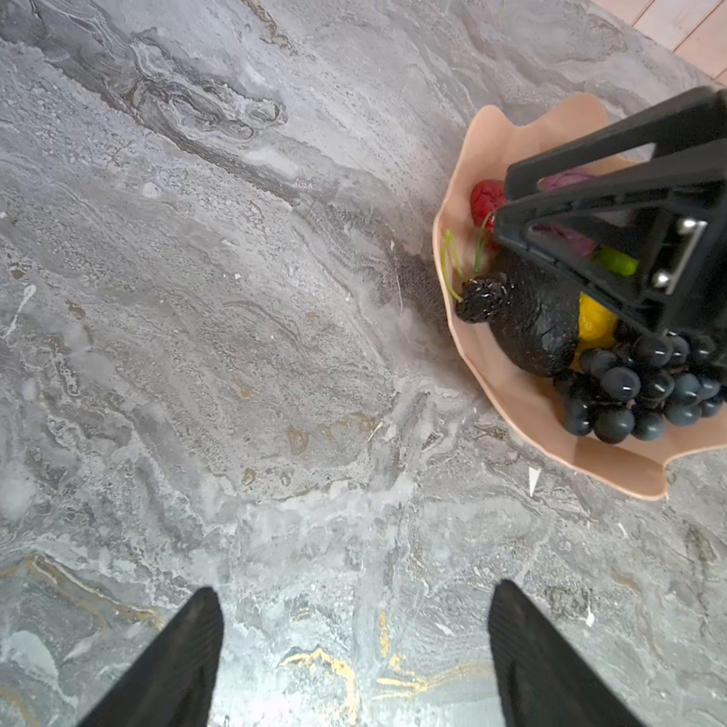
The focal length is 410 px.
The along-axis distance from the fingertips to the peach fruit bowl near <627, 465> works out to 13.5 cm.
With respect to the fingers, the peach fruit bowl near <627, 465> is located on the right.
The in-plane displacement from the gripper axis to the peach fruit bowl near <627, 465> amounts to 16.8 cm right and 6.9 cm down.
